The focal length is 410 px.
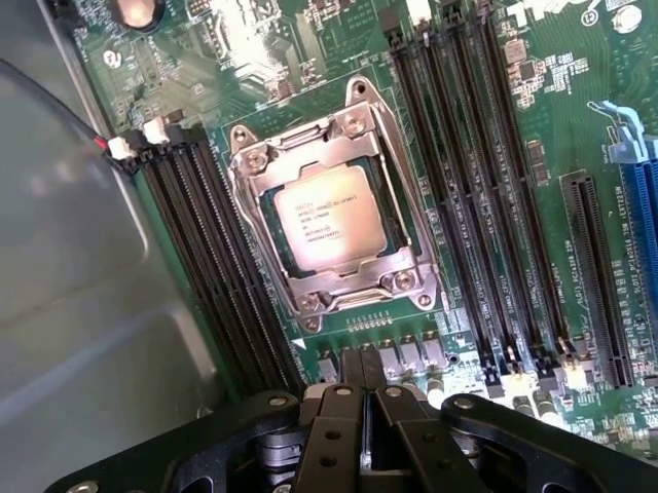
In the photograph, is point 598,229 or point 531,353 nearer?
point 598,229

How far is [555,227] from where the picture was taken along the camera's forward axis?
16.1 centimetres

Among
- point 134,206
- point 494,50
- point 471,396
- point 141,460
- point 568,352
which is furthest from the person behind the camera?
point 134,206

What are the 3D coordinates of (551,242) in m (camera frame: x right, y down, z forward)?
(0.091, -0.003, 0.163)

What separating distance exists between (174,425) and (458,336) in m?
0.141

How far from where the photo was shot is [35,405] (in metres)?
0.136

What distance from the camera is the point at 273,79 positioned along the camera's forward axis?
0.560ft

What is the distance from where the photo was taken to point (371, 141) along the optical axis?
0.162m

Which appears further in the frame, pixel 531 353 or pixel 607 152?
pixel 531 353

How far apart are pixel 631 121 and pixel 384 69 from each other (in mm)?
88

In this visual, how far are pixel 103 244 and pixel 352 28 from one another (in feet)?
0.457

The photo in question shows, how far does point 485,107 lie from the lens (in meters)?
0.151

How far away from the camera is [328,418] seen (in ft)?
0.301

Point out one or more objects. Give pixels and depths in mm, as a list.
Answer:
- motherboard [514, 123]: 150 mm
- cpu [329, 220]: 174 mm

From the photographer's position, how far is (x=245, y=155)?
178mm

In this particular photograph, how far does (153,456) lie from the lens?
8.0cm

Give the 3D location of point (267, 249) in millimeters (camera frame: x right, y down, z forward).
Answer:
(-28, -1, 191)

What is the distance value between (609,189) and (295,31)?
0.451 ft
